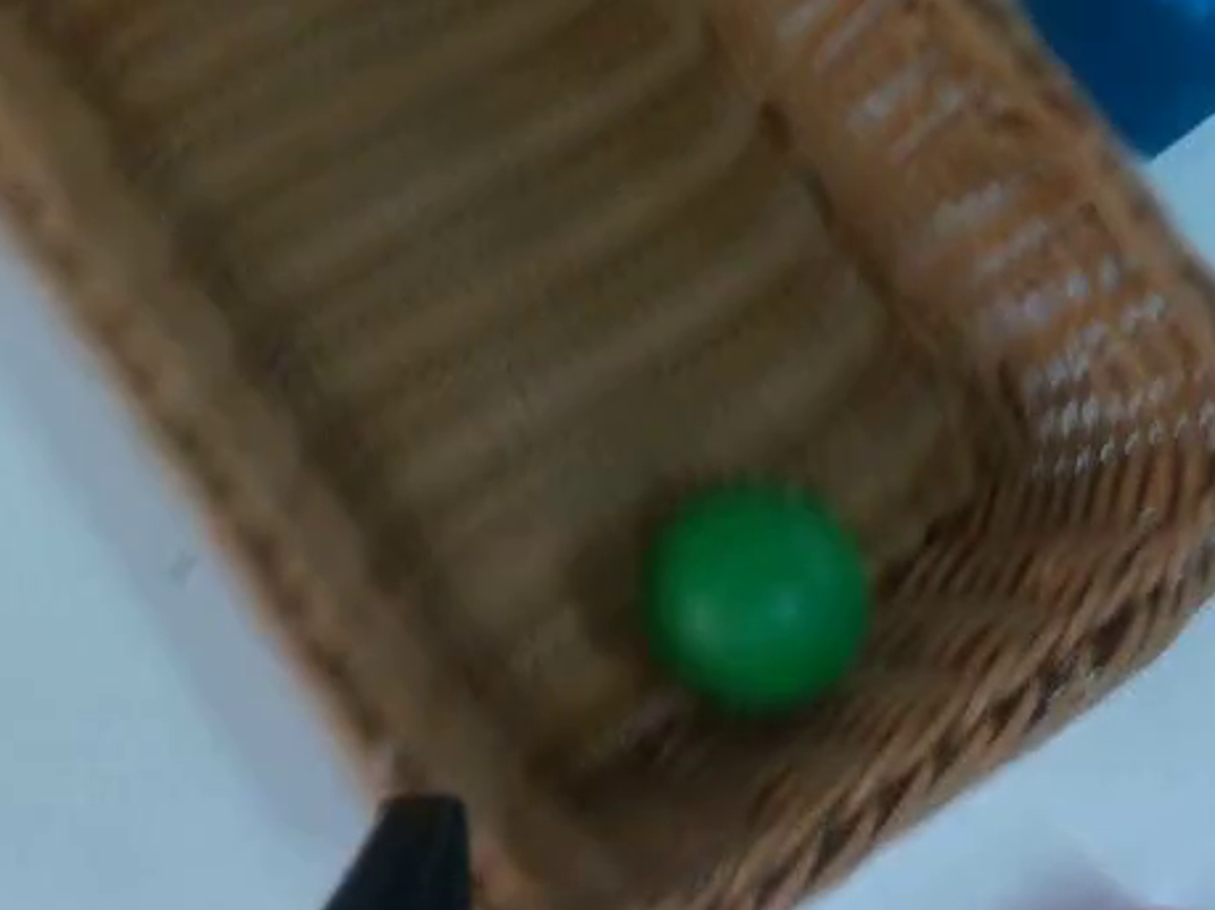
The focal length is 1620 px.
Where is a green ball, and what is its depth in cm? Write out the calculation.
Pixel: (755, 601)
Edges: (738, 489), (775, 710)
Size in pixels = sqrt((775 - 738)^2 + (710 - 489)^2) = 224 px
Real size ≈ 4.5 cm
Distance = focal length * real size / size in pixels = 1620 * 4.5 / 224 = 32.5 cm
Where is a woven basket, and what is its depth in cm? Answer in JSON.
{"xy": [504, 165], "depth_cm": 34.4}
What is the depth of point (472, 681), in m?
0.326
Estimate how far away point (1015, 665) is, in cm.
28.9
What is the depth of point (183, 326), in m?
0.300
